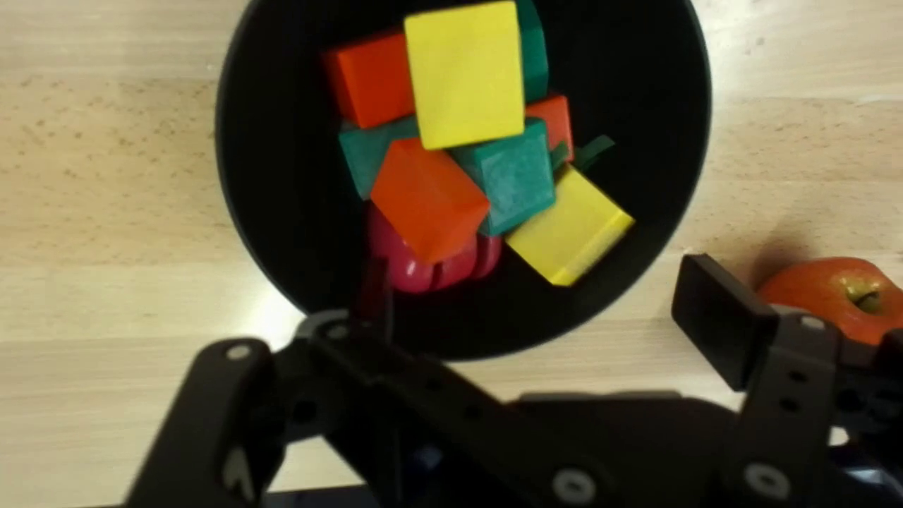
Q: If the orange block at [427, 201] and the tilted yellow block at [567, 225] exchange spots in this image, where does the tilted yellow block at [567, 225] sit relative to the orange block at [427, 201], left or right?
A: Left.
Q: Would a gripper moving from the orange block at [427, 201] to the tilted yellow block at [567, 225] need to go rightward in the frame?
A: Yes.
